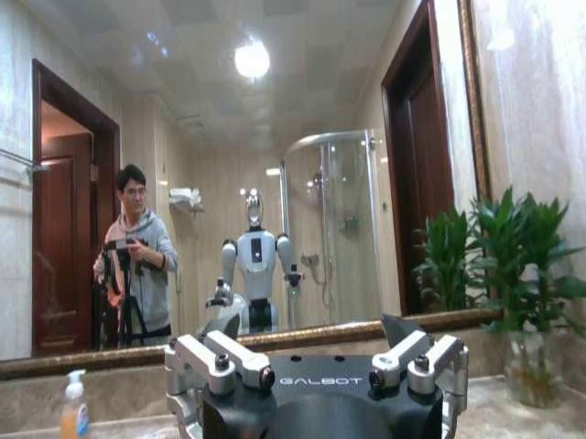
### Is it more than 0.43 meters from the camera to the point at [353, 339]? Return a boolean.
true

